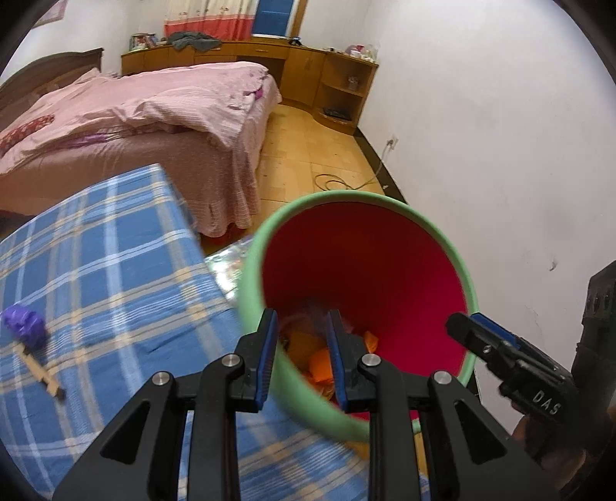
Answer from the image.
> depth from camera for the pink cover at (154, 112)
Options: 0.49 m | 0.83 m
0.49 m
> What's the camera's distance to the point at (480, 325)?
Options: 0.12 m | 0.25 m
0.12 m
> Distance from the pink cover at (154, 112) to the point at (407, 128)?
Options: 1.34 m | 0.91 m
1.34 m
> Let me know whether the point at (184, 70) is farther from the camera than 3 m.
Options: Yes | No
No
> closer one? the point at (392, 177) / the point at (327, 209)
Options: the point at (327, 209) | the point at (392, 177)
the point at (327, 209)
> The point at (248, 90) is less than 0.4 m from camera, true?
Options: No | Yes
No
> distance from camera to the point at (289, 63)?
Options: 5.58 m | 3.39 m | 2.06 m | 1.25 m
2.06 m
